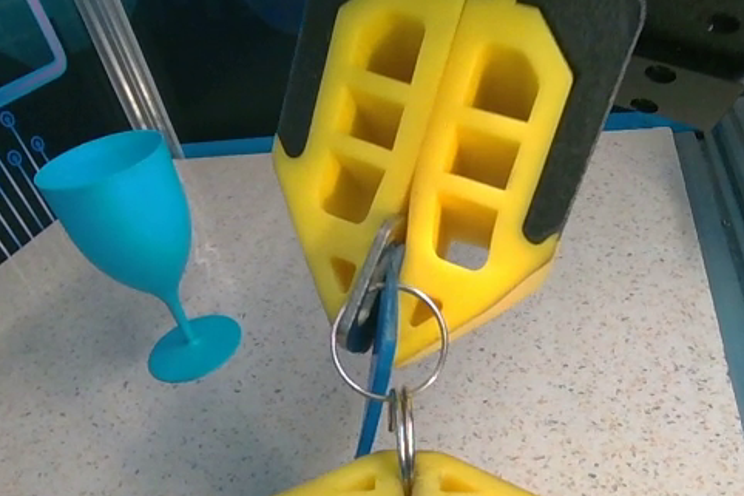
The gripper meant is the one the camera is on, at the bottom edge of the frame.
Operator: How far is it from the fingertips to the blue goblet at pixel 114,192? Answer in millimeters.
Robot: 320 millimeters, roughly.
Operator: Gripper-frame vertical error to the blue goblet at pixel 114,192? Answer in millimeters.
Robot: The gripper should go 48 millimeters down.
